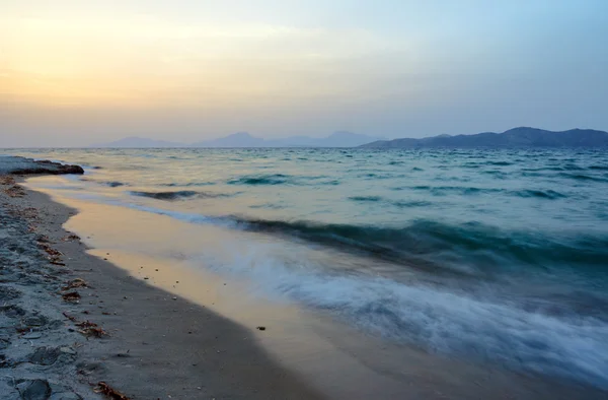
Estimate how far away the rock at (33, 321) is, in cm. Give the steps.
Opposite edges: (22, 321), (47, 320)
True span ≈ 22.6 cm
Apparent span = sqrt((47 - 22)^2 + (321 - 320)^2) = 25 px
Focal length ≈ 380 px
Distance from the camera = focal length * true span / apparent span = 380 * 22.6 / 25 = 343.5 cm
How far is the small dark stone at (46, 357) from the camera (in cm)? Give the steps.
Opposite edges: (30, 355), (58, 357)
True span ≈ 20.3 cm
Apparent span = sqrt((58 - 30)^2 + (357 - 355)^2) = 28 px
Distance from the camera = focal length * true span / apparent span = 380 * 20.3 / 28 = 275.5 cm
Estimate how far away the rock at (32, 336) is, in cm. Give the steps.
Opposite edges: (22, 336), (42, 334)
True span ≈ 16.5 cm
Apparent span = sqrt((42 - 22)^2 + (336 - 334)^2) = 20 px
Distance from the camera = focal length * true span / apparent span = 380 * 16.5 / 20 = 313.5 cm
